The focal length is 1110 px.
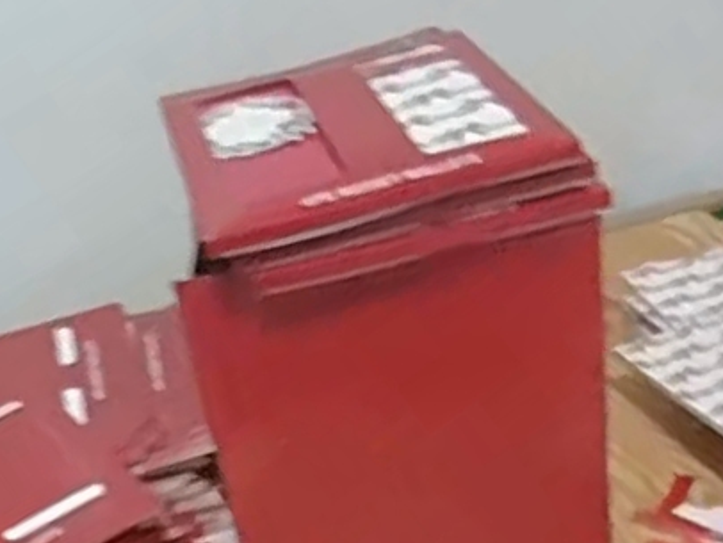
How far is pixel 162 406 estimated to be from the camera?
70.8 cm

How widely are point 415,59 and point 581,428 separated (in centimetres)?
23.6

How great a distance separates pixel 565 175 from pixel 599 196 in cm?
2.5

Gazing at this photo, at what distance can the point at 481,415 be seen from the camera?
0.656 metres

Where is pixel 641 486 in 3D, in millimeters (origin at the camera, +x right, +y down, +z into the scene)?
(187, 143, 733)

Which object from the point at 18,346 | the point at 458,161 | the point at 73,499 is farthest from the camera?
the point at 18,346

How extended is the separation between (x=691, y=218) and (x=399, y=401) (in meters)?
0.505

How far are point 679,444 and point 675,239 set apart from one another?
0.314 metres

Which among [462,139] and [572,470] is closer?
[462,139]

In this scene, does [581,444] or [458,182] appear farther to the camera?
[581,444]

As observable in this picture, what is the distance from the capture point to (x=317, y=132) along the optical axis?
583 millimetres

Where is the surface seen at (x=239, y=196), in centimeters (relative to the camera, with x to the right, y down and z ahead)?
(-6.0, -3.7, 55.0)

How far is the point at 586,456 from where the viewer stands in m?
0.656

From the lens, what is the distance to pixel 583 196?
1.851 ft

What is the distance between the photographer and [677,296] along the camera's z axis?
846 millimetres

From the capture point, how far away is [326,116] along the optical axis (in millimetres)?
595

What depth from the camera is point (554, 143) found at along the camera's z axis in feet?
1.816

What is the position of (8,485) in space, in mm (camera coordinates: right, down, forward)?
(-202, 122, 642)

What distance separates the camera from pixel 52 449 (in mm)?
662

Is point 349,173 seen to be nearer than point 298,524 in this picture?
Yes

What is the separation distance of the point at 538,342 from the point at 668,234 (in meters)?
0.445

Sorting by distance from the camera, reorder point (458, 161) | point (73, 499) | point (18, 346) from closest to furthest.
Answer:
point (458, 161)
point (73, 499)
point (18, 346)

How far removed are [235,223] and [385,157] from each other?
81 mm
